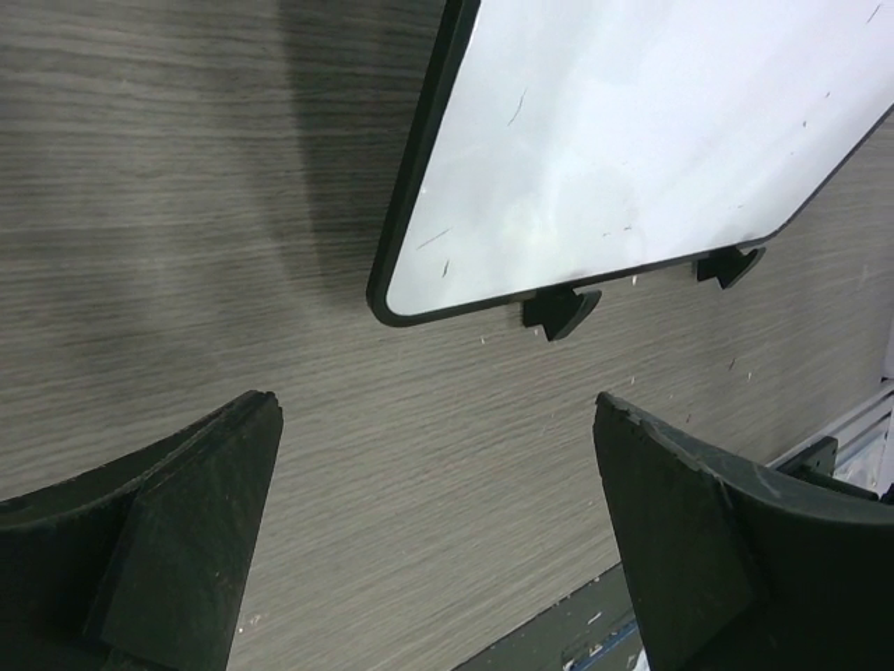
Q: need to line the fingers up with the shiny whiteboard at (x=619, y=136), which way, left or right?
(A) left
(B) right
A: (B)
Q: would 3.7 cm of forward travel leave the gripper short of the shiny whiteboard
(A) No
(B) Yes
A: (B)
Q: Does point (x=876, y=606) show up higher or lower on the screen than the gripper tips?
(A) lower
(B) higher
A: (A)
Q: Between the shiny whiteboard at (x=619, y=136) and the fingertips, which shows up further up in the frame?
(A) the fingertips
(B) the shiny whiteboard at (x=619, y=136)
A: (B)
